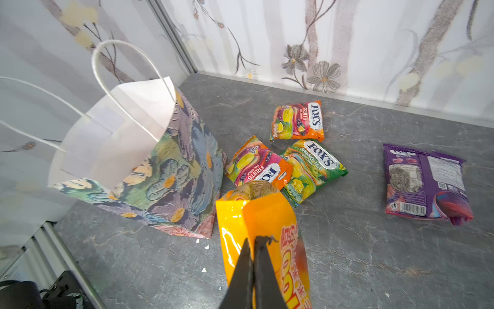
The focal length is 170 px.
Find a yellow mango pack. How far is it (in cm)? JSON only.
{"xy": [249, 215], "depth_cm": 9.3}
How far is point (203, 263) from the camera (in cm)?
38.7
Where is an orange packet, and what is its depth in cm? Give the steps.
Position in the image: (297, 119)
Opposite edges: (271, 125), (322, 120)
Apparent size = √((322 − 271)² + (125 − 120)²) = 51 px
Physical size ≈ 13.1 cm
Distance from the camera = focal length × physical size ÷ apparent size = 170 × 13.1 ÷ 51 = 43.7 cm
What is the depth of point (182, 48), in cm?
74.2
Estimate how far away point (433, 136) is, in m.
0.403
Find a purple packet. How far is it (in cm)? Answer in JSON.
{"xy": [426, 188], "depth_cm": 32.4}
